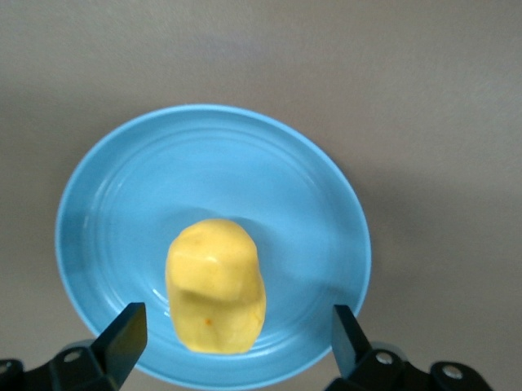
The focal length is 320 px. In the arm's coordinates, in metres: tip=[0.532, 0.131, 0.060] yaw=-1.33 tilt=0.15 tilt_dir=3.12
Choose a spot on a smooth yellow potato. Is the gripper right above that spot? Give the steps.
Smooth yellow potato: at (213, 274)
Going straight down, the gripper lands at: (244, 295)
Offset right in the image: about -0.016 m
Offset up in the image: about 0.013 m
Image right, in the arm's axes = (cos(yaw), sin(yaw)) = (cos(-1.33), sin(-1.33)) = (0.238, -0.971)
Image up, in the arm's axes = (-sin(yaw), cos(yaw)) = (0.971, 0.238)
Move = offset right * image right + offset up * image up = -0.016 * (0.238, -0.971) + 0.013 * (0.971, 0.238) = (0.009, 0.019) m
Target = tip + move = (0.532, 0.131) + (0.009, 0.019) = (0.541, 0.150) m
Length of the move = sqrt(0.009^2 + 0.019^2) = 0.021 m
Lined up (within 0.02 m)? 0.021 >= 0.02, so no
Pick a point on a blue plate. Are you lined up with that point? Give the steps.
Blue plate: at (180, 166)
Going straight down, the gripper lands at: (244, 295)
Offset right in the image: about -0.042 m
Offset up in the image: about 0.067 m
Image right, in the arm's axes = (cos(yaw), sin(yaw)) = (cos(-1.33), sin(-1.33)) = (0.238, -0.971)
Image up, in the arm's axes = (-sin(yaw), cos(yaw)) = (0.971, 0.238)
Move = offset right * image right + offset up * image up = -0.042 * (0.238, -0.971) + 0.067 * (0.971, 0.238) = (0.055, 0.057) m
Target = tip + move = (0.532, 0.131) + (0.055, 0.057) = (0.587, 0.188) m
Length of the move = sqrt(0.055^2 + 0.057^2) = 0.079 m
Lined up (within 0.02 m)? 0.079 >= 0.02, so no
